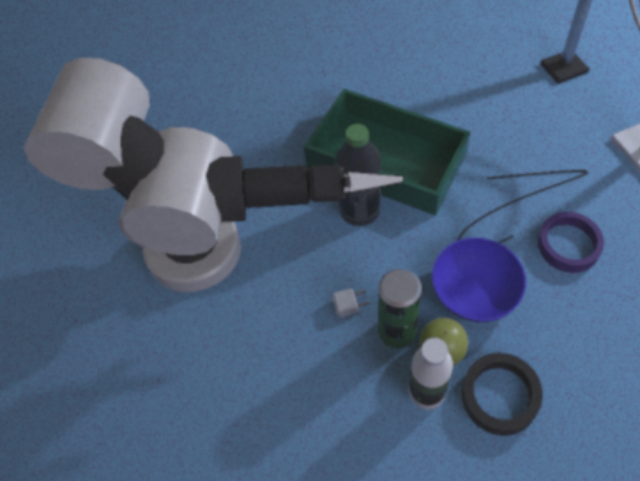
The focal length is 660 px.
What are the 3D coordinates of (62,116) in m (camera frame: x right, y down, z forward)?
(-0.266, -0.131, 0.727)

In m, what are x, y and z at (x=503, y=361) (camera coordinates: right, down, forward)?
(0.244, 0.160, 0.860)

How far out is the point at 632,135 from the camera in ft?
3.469

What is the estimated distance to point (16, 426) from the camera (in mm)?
898

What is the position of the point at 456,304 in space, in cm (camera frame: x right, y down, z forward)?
(19.6, 9.2, 92.8)

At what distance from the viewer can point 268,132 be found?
113.2 centimetres

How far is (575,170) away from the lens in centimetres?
104.0

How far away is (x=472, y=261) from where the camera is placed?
3.148 feet

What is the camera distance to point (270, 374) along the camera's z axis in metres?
0.905

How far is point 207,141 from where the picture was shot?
2.552 ft

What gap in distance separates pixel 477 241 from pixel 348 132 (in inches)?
9.80

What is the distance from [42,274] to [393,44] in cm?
71.3

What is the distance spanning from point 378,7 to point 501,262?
24.58 inches

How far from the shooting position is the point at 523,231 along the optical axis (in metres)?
0.991

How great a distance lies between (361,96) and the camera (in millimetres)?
1091
